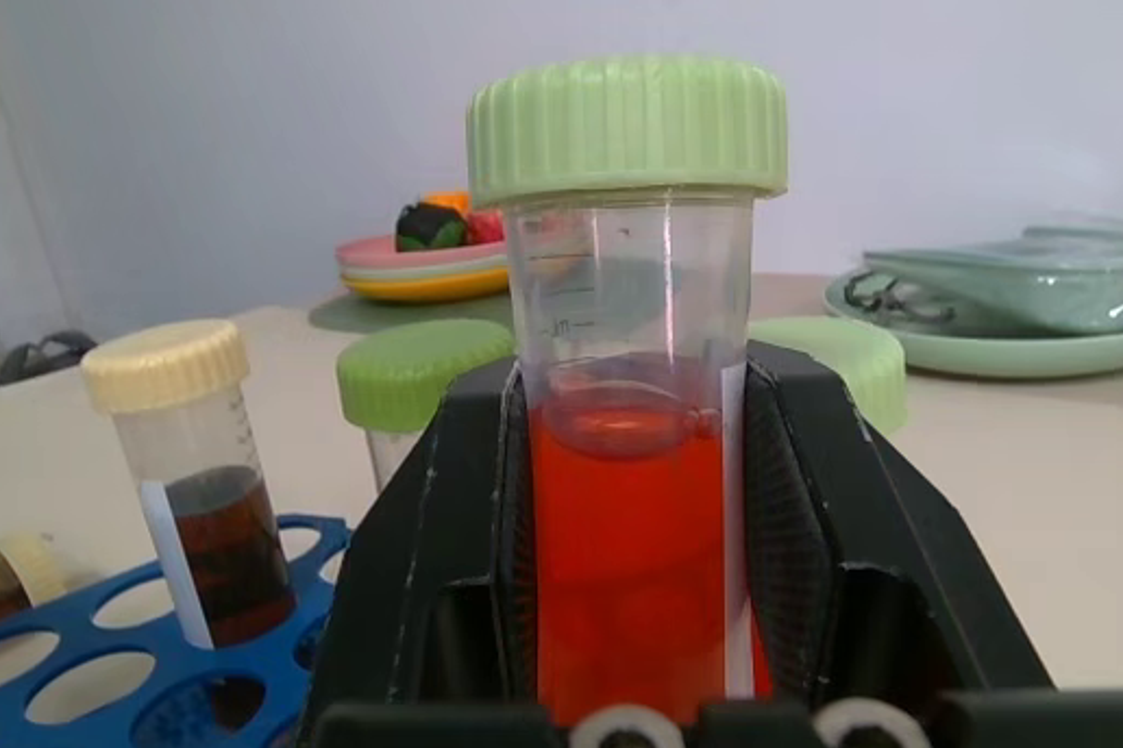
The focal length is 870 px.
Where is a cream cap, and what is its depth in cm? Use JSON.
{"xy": [170, 364], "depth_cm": 20.0}
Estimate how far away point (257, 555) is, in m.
0.217
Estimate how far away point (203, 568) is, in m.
0.209
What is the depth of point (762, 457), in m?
0.083
